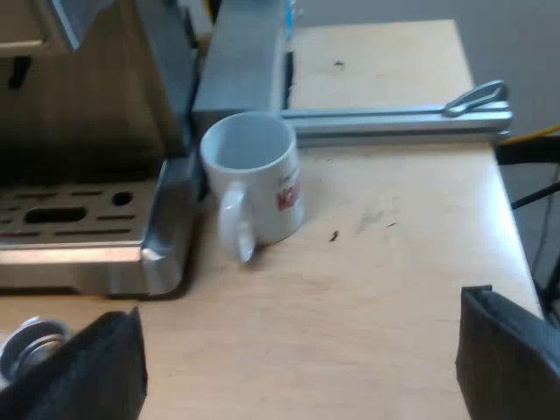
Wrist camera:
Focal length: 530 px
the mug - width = 76 mm
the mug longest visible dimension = 122 mm
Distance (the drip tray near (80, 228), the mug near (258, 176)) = 160 mm
